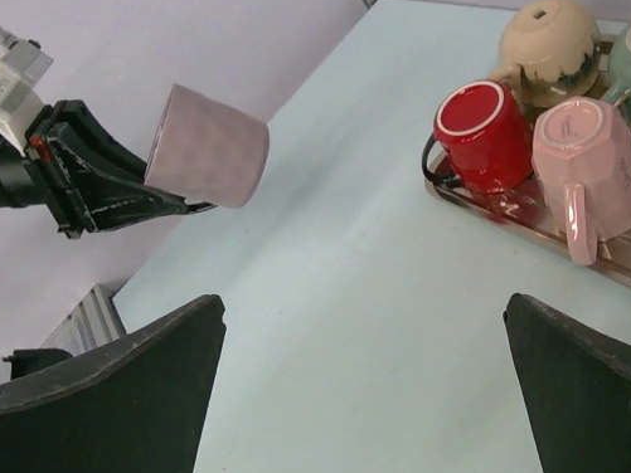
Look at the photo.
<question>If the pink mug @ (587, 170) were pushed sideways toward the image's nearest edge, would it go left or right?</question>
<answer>right</answer>
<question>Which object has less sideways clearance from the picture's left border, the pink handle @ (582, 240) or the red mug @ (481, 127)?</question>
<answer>the red mug</answer>
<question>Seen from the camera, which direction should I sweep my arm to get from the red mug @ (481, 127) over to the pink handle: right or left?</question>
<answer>right</answer>
